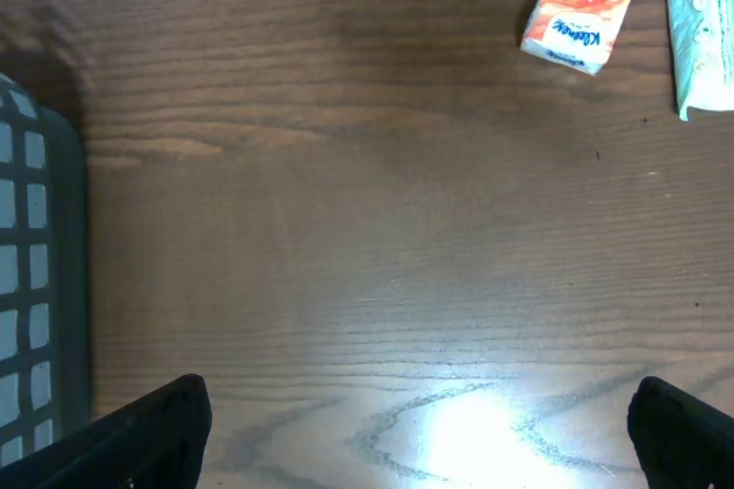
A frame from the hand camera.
[request] What is the snack bag seen at column 571, row 31's position relative to the fingertips, in the tool frame?
Options: right by 9 cm, up by 7 cm, forward by 23 cm | right by 9 cm, down by 7 cm, forward by 23 cm | left by 9 cm, down by 7 cm, forward by 23 cm | left by 9 cm, up by 7 cm, forward by 23 cm
[reply] right by 9 cm, up by 7 cm, forward by 23 cm
